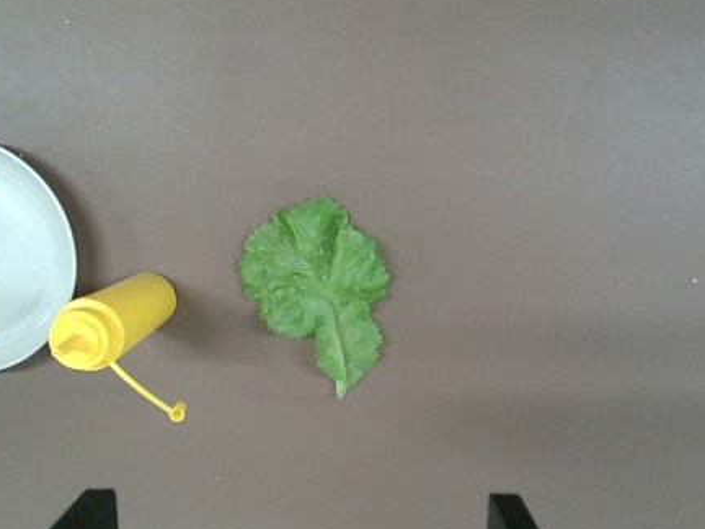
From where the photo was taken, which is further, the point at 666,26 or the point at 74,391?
the point at 74,391

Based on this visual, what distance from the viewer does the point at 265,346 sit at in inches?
21.67

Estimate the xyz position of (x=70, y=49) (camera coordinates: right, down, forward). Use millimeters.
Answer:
(-229, -175, 514)

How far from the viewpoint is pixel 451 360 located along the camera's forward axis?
1.815 feet

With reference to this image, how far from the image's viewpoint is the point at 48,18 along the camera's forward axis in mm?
510

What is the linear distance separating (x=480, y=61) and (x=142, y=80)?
277mm

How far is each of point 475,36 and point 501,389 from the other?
30.0 centimetres

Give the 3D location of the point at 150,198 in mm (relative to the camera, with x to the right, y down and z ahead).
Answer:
(-170, -55, 531)

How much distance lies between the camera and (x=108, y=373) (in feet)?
1.812

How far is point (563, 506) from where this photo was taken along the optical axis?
0.574 m

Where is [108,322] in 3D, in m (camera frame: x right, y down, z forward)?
(-0.156, 0.037, 0.401)

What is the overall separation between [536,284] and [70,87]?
0.423 meters

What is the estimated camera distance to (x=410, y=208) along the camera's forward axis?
535 mm

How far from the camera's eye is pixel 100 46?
513 mm

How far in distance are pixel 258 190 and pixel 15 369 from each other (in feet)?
0.882

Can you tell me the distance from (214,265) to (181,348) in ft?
0.262

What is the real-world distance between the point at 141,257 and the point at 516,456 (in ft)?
1.232

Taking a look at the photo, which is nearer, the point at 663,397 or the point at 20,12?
the point at 20,12

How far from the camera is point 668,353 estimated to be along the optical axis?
55.5 cm

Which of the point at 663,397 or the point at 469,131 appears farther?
the point at 663,397

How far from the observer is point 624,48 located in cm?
51.8
